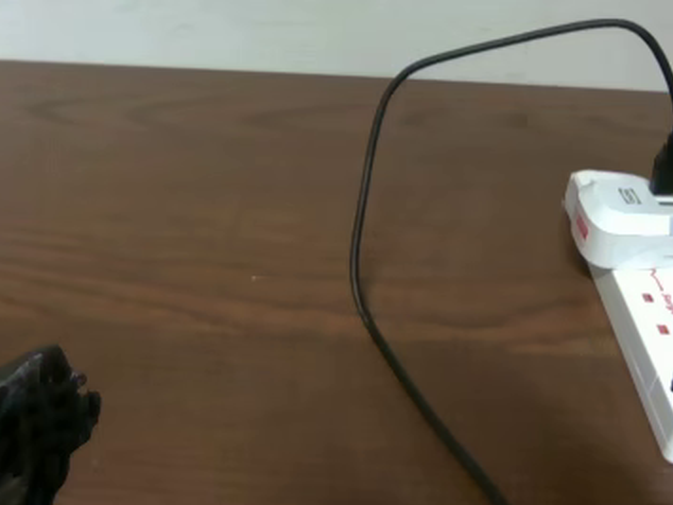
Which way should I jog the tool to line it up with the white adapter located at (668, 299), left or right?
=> right
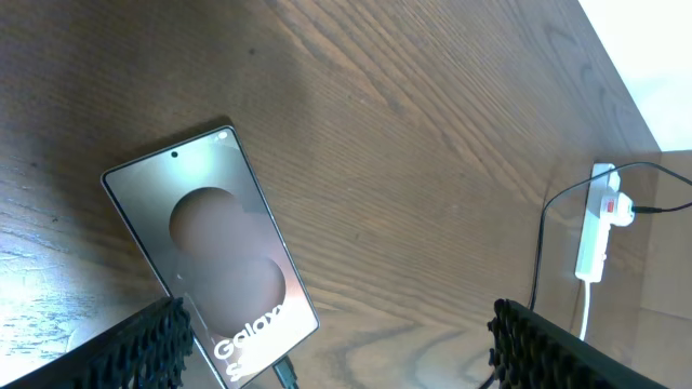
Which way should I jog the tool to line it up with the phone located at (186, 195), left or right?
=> left
